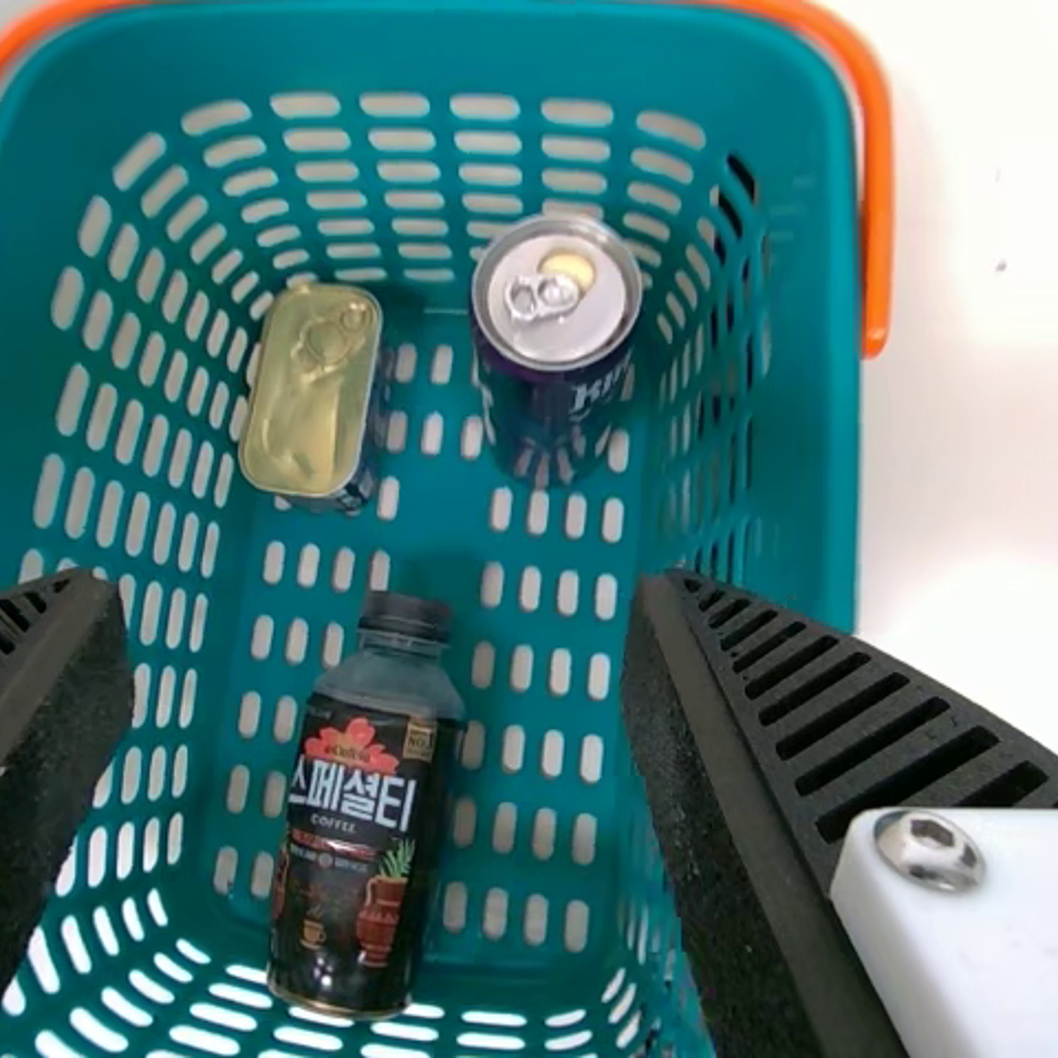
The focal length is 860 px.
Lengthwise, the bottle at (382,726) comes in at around 162 millimeters.
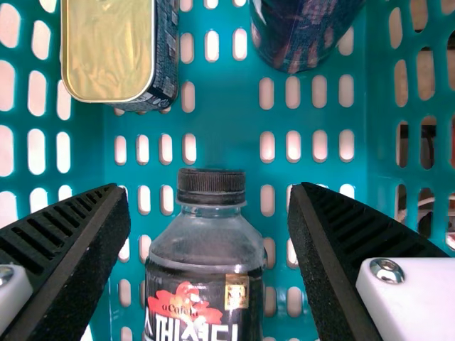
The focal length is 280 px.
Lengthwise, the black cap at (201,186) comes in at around 37 millimeters.
